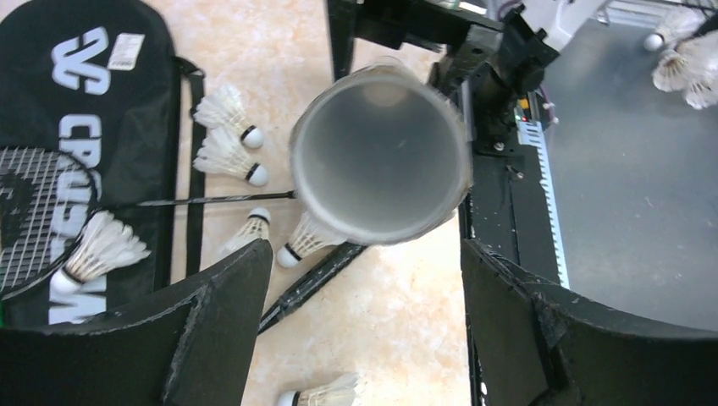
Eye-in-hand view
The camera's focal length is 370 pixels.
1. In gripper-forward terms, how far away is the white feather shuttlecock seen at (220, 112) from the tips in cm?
30.5 centimeters or so.
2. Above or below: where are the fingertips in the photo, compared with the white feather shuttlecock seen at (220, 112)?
In the photo, the fingertips are below the white feather shuttlecock seen at (220, 112).
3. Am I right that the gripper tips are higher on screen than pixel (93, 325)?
Yes.
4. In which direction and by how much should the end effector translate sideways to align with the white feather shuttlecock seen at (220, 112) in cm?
Roughly 18.4 centimeters left for the white feather shuttlecock seen at (220, 112).
